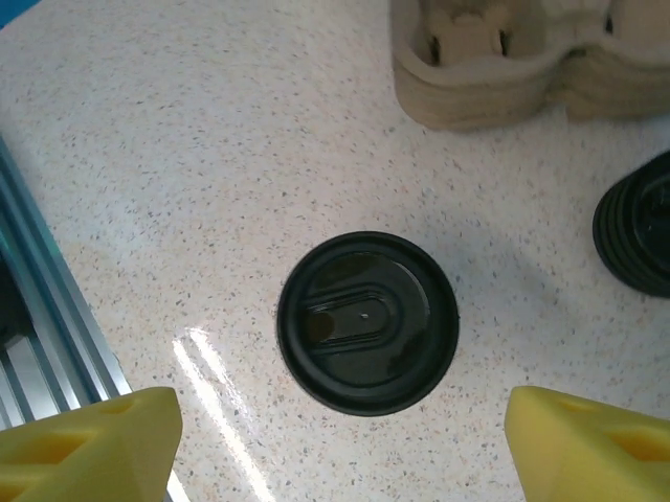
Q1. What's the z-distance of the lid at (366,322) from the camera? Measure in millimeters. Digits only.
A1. 187

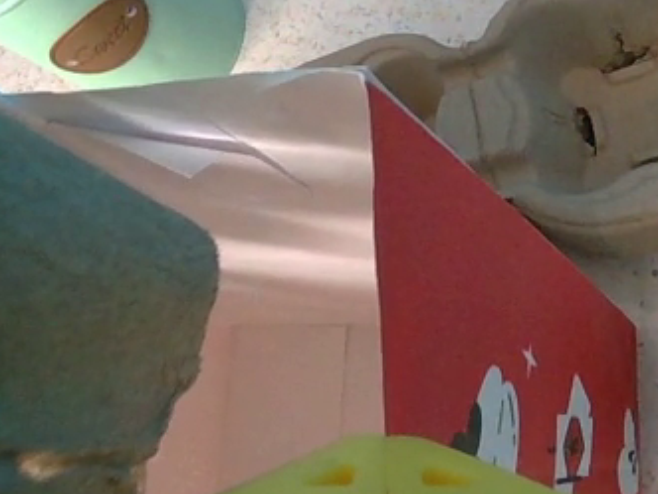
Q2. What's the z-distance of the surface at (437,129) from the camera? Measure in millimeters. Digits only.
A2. 282

